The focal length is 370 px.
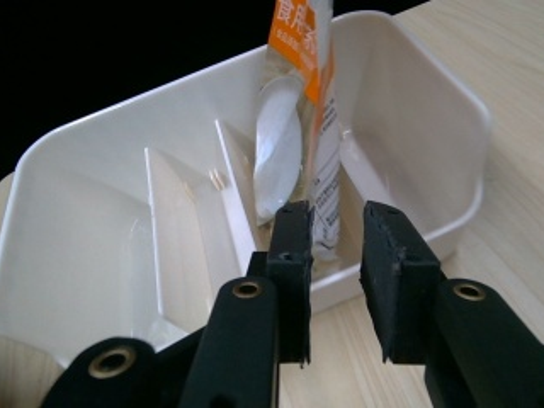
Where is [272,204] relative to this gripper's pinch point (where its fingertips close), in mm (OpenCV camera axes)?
(-17, -6, 80)

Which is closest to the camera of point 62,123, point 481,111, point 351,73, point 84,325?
point 481,111

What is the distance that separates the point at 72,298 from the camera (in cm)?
21.2

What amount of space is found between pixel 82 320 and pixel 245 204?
0.362ft

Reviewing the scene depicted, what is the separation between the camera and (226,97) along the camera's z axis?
9.54 inches

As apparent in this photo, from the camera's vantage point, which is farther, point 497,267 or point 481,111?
point 497,267

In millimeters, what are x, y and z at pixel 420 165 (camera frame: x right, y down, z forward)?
(97, -25, 235)

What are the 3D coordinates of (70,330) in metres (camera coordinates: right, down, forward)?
(-0.104, 0.066, 0.199)

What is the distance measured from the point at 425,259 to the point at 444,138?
0.481 feet

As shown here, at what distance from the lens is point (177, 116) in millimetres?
244

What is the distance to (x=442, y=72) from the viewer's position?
172mm

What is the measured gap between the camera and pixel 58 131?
233 millimetres

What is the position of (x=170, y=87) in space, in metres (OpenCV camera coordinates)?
(-0.061, -0.071, 0.229)

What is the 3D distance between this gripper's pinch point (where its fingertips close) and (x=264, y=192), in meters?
0.089

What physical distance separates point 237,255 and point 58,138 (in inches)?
5.18

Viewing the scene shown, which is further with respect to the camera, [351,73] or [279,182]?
[351,73]

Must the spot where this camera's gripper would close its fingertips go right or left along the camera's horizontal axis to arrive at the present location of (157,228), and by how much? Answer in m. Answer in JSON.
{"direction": "left", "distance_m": 0.079}

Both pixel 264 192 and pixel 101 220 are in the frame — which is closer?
pixel 264 192

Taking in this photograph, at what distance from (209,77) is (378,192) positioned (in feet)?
0.443

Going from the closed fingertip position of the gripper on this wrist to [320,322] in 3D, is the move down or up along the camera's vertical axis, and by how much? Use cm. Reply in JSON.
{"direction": "down", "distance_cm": 6.2}

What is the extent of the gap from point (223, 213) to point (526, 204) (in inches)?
7.97

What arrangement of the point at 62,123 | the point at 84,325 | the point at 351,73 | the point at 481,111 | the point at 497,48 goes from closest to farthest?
the point at 481,111 < the point at 84,325 < the point at 351,73 < the point at 497,48 < the point at 62,123

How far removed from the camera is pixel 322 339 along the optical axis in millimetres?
207

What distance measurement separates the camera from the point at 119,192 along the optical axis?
0.277 m

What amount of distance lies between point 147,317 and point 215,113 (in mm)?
141

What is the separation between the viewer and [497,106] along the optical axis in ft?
0.882

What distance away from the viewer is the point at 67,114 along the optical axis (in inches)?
39.57
